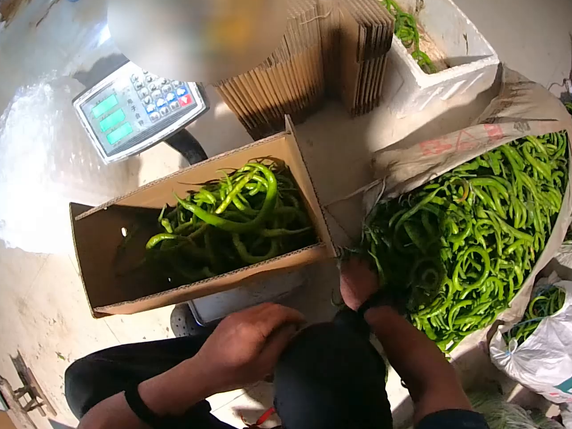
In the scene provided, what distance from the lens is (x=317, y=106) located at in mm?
696

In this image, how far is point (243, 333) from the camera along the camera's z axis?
0.817 ft

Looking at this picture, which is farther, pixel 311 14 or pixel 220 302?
pixel 220 302

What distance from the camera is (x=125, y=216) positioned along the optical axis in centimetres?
47.2

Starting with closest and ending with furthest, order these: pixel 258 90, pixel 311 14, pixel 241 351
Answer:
pixel 241 351 < pixel 311 14 < pixel 258 90

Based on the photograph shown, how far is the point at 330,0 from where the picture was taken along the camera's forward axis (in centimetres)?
33.3

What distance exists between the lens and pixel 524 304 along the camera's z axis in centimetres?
57.3

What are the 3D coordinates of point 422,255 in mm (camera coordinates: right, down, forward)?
(305, 97, 558)

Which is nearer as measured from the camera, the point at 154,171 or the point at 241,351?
the point at 241,351

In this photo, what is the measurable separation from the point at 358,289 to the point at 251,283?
24.6 cm

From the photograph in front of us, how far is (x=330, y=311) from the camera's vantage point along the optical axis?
67.3 cm

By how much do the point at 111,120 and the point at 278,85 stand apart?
0.33 metres

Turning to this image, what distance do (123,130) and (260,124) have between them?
0.34 meters

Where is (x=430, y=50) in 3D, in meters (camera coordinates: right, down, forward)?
(0.500, -0.577, 0.734)

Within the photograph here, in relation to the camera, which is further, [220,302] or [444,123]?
[444,123]

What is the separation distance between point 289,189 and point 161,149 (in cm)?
47.7

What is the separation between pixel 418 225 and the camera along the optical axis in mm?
602

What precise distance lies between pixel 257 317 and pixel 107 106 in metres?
0.42

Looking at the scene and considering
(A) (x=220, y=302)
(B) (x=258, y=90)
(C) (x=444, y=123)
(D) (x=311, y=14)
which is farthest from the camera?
(C) (x=444, y=123)

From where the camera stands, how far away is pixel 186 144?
25.25 inches

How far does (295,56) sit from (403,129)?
443mm

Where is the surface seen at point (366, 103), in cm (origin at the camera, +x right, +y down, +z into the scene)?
(20.8, -29.2, 65.5)

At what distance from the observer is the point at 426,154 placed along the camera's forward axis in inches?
23.71
